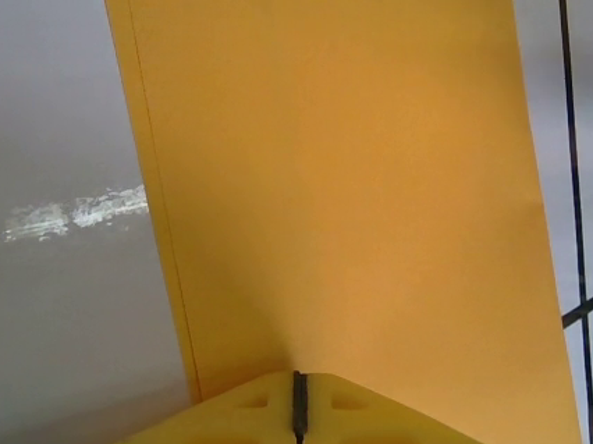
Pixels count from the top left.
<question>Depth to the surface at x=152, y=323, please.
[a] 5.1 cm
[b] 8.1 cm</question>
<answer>[b] 8.1 cm</answer>
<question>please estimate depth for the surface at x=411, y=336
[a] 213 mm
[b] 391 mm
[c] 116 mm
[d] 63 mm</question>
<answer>[c] 116 mm</answer>
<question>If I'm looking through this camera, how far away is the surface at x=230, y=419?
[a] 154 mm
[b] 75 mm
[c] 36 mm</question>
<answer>[b] 75 mm</answer>
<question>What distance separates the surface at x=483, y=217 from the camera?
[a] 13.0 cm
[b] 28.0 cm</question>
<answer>[a] 13.0 cm</answer>
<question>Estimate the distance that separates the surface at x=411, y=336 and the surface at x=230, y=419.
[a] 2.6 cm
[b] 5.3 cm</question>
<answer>[b] 5.3 cm</answer>
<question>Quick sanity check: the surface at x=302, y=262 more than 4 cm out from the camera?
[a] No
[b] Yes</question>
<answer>[b] Yes</answer>
